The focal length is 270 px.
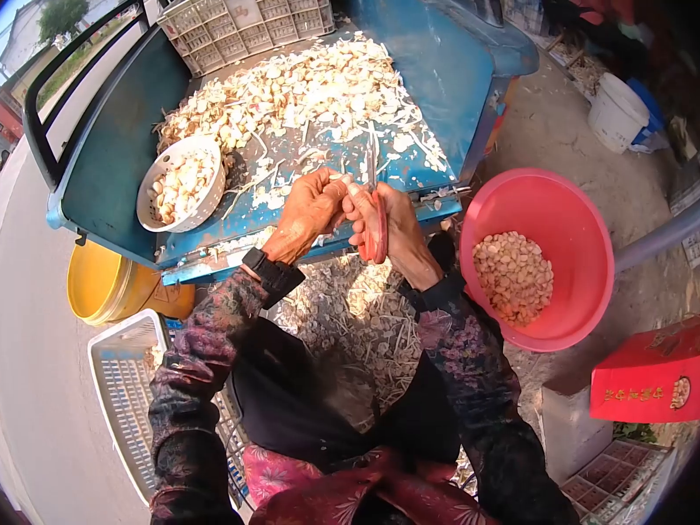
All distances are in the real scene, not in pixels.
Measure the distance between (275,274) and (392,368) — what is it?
53.1 centimetres

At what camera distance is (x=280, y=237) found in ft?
0.936

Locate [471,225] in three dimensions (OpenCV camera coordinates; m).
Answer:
(0.224, -0.066, 0.460)

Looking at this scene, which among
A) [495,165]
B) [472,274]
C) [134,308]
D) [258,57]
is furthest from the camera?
[495,165]

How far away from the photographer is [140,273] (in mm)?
532

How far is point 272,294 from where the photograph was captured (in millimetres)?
299

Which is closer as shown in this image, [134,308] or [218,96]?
[218,96]

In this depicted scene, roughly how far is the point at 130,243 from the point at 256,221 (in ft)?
0.852

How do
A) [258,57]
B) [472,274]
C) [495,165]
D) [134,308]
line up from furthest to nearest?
[495,165] → [258,57] → [134,308] → [472,274]

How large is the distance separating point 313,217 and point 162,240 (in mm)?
391

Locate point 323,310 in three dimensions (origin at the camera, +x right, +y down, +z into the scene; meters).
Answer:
(-0.074, 0.137, 0.761)

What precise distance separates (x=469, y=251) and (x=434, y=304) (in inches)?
8.93

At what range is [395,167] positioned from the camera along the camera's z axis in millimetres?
448

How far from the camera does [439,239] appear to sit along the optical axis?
0.754 m

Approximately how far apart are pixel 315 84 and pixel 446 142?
320 mm

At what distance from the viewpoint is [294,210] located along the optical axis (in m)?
0.289

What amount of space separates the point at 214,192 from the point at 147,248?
19.4 centimetres

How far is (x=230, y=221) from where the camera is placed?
449 mm

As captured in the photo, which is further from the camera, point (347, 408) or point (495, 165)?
point (495, 165)

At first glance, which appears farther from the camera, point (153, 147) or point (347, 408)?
point (347, 408)

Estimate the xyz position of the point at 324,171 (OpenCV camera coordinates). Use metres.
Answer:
(-0.031, -0.113, 0.323)

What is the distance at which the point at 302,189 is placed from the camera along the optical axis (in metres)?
0.298

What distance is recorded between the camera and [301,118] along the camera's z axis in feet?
1.613
